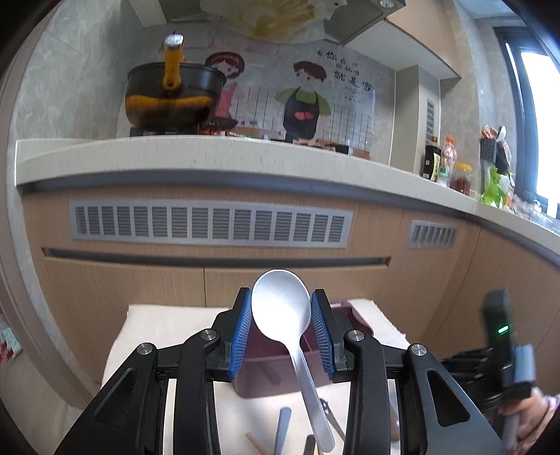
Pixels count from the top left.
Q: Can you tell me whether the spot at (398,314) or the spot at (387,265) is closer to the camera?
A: the spot at (387,265)
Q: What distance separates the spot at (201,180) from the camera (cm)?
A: about 32.1 centimeters
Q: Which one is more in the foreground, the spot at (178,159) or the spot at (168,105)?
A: the spot at (178,159)
